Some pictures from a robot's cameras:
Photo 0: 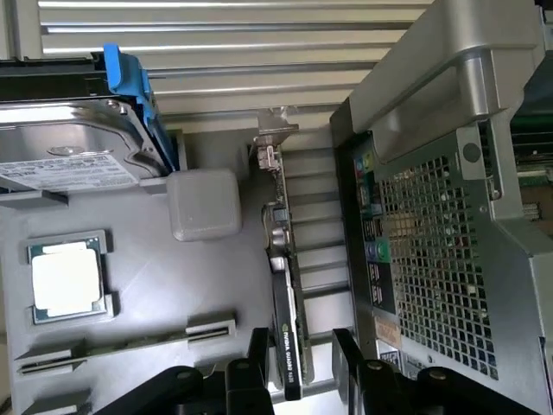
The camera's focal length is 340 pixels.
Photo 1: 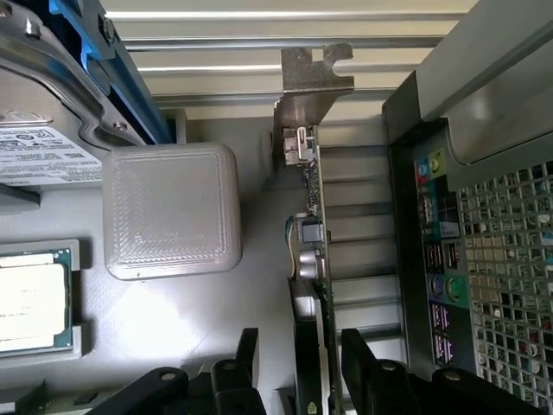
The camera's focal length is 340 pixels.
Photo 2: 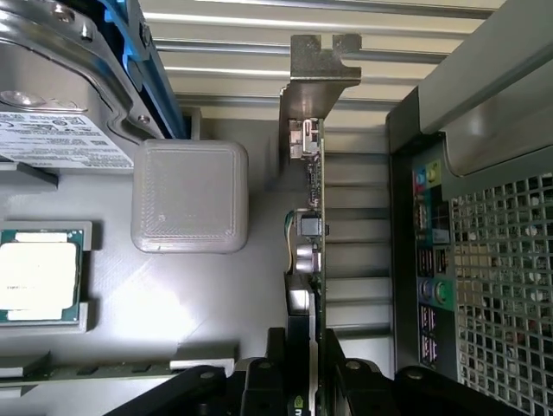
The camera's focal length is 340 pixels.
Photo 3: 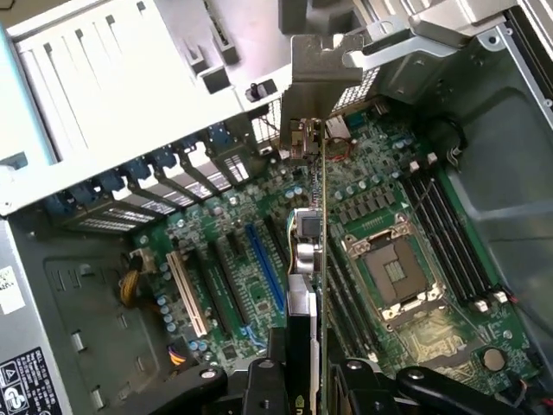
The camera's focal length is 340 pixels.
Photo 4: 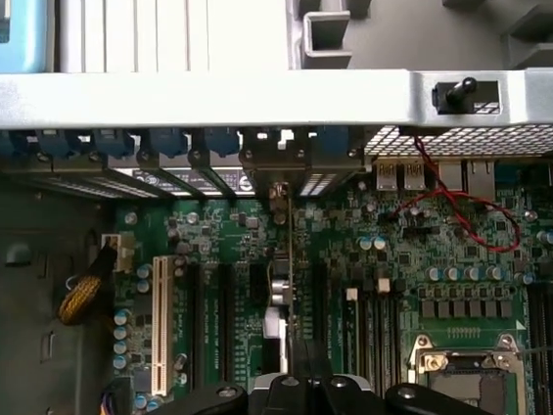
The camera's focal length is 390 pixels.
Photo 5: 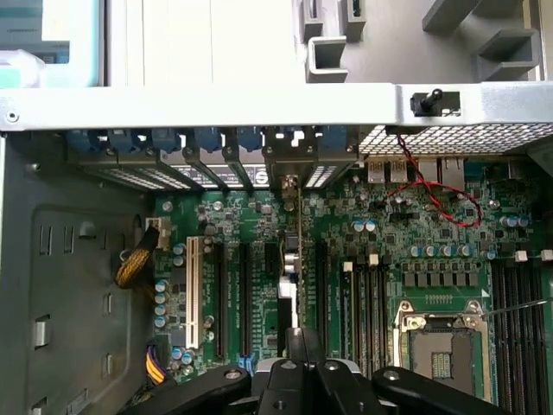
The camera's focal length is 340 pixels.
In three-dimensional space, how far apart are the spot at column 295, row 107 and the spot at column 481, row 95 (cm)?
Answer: 7.3 centimeters
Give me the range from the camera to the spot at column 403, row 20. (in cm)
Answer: 30.3 centimeters
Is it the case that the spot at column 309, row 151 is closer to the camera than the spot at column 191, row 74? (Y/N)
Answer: Y
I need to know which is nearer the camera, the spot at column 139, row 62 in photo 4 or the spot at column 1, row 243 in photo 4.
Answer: the spot at column 1, row 243 in photo 4
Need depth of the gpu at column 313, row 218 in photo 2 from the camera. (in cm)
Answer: 12.9 centimeters
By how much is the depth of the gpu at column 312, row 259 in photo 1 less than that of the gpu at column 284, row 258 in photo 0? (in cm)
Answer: 6.8 centimeters
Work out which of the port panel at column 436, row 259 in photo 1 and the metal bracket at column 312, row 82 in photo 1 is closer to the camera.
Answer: the metal bracket
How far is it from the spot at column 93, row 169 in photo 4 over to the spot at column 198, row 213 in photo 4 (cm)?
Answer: 11.2 centimeters
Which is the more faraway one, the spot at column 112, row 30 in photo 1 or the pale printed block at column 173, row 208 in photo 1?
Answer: the spot at column 112, row 30 in photo 1
